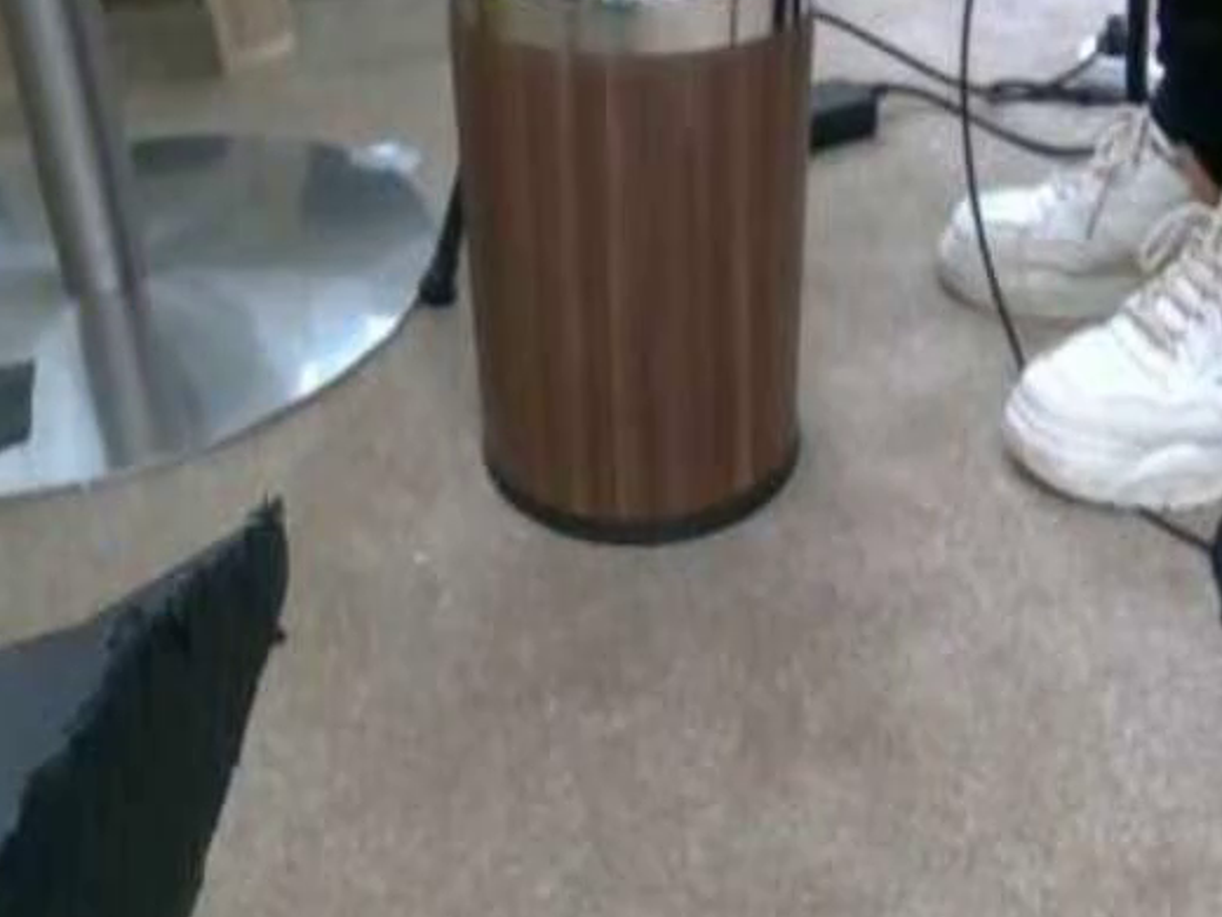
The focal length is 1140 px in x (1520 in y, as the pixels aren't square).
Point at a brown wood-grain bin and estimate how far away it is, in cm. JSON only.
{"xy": [628, 15], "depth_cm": 60.4}
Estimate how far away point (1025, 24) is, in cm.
155.2
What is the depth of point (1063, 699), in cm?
63.3
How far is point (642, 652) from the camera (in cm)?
66.7
